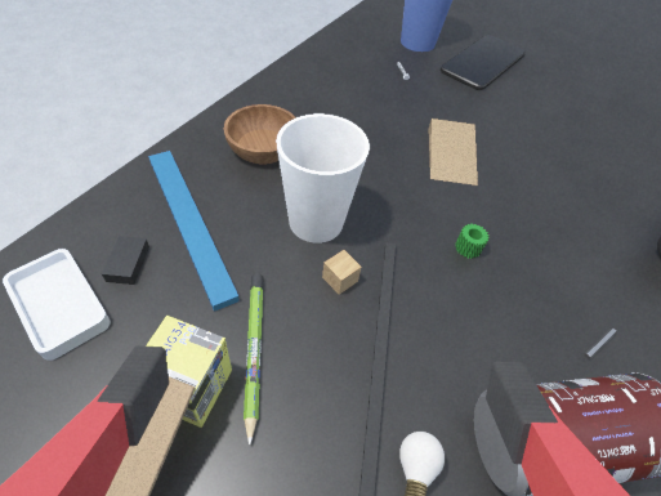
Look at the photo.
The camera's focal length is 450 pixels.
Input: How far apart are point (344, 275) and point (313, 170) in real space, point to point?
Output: 113 mm
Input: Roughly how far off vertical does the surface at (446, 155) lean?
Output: 80 degrees
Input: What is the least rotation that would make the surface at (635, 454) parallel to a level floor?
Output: 42 degrees
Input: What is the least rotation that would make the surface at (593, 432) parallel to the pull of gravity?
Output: 76 degrees
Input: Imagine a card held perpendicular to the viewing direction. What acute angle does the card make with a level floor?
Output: 37 degrees
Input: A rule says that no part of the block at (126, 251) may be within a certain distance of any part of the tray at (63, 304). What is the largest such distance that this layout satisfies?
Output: 12 mm
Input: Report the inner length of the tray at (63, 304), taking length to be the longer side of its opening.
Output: 82 mm
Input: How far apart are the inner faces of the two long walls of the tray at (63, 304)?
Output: 46 mm
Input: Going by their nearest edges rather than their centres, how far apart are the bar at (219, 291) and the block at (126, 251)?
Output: 30 mm
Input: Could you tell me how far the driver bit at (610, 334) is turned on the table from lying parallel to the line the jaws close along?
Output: 39 degrees
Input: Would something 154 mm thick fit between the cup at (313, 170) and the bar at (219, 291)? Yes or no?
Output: No
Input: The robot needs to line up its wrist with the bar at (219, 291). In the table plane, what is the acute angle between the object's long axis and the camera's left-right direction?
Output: 61 degrees
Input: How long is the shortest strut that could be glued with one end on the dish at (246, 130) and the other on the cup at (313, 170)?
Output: 54 mm
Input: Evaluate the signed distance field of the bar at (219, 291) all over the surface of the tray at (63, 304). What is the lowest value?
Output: 79 mm
